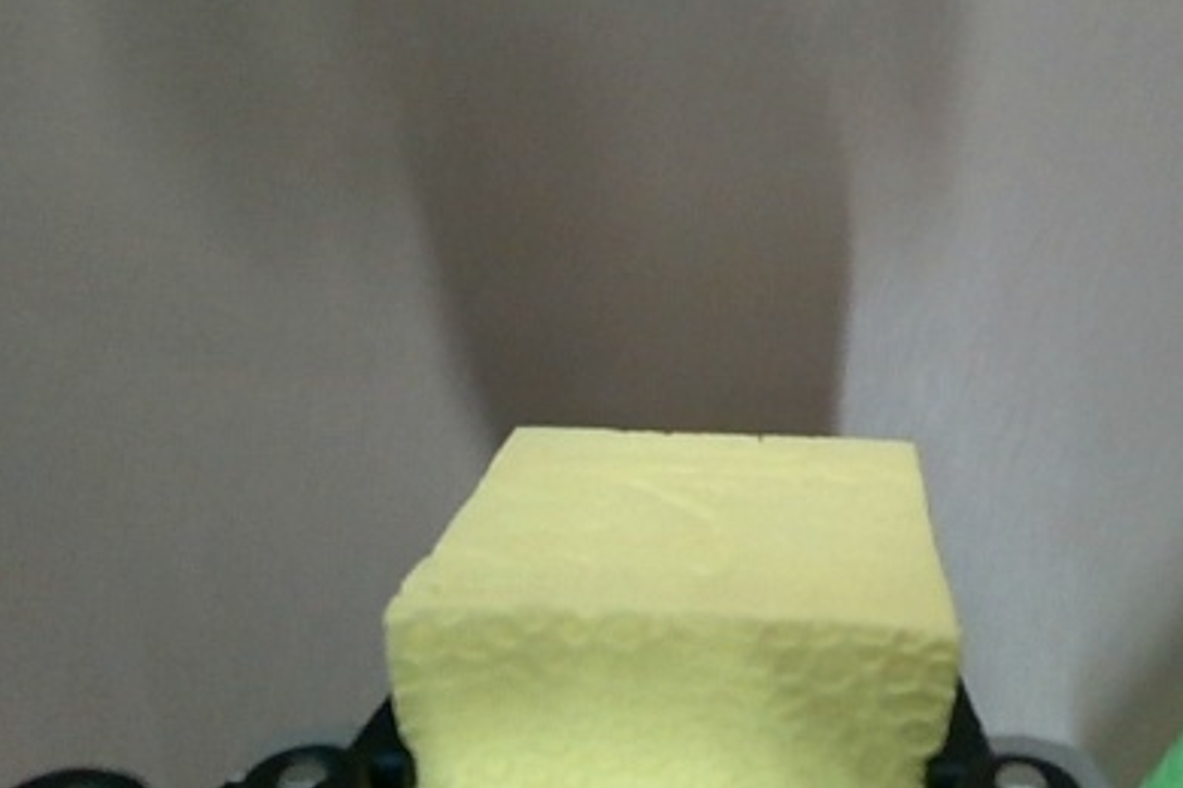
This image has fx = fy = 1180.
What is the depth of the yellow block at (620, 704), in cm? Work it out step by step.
True size ≈ 5.7 cm
Endpoints: (395, 704), (950, 704)
Size in the image = 950 - 395 = 555 px
Distance from the camera = focal length * true size / size in the image = 1180 * 5.7 / 555 = 12.1 cm
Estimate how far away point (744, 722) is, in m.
0.119
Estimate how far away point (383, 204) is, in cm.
20.7
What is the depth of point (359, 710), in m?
0.237
